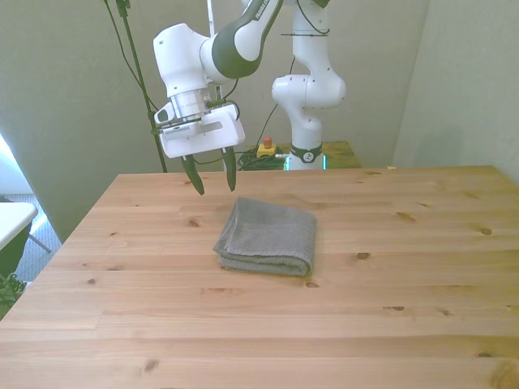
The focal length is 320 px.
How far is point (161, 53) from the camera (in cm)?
61.7
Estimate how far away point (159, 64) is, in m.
0.631
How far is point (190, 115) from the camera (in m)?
0.661
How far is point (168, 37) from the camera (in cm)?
60.7
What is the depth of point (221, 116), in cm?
64.3
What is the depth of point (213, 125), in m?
0.662
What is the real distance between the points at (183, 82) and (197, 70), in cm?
4.0
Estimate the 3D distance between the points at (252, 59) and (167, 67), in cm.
16.6
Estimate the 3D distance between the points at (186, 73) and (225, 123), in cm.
12.2
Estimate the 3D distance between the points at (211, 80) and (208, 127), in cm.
10.7
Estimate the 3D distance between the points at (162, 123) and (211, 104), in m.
0.124
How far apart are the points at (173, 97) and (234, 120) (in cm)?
12.9
